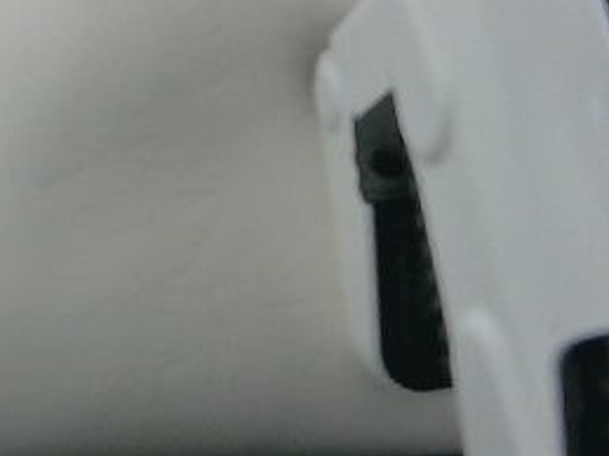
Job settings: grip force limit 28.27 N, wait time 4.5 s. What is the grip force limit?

28.27 N

What's the range from the camera to point (262, 62)?

about 5.1 in

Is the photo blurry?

Yes, the photo looks blurry.

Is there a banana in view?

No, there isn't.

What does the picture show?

A blurry close-up of a white plastic-looking part with dark openings, against a plain pale surface.

